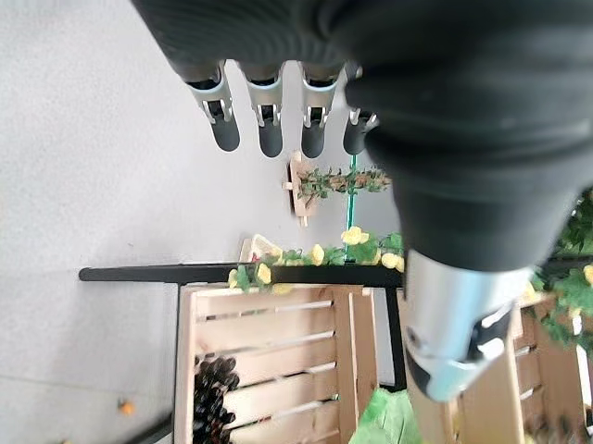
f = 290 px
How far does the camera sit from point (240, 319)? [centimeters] 43.6
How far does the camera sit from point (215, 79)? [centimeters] 12.1
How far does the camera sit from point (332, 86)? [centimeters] 14.2
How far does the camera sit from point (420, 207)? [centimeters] 6.3
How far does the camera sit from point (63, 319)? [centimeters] 57.2
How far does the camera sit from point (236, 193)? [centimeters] 95.5
